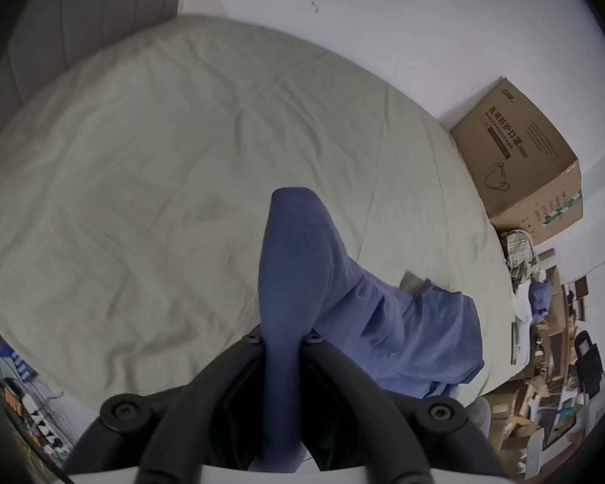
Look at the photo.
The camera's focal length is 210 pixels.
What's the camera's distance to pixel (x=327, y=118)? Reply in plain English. The range from the camera to pixel (x=327, y=118) is 392 mm.
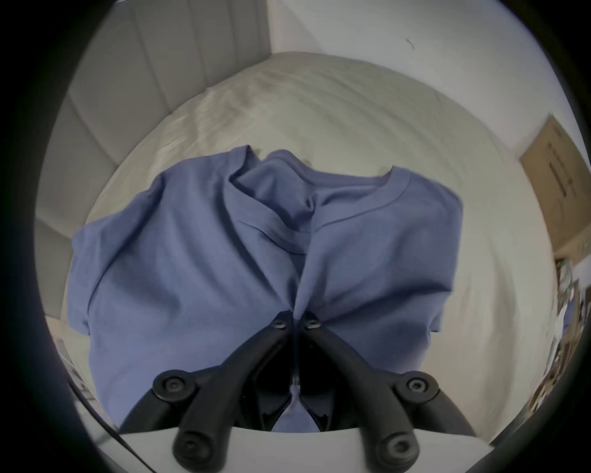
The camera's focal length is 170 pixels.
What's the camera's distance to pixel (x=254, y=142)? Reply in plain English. The range from the camera to pixel (x=254, y=142) is 169 mm.
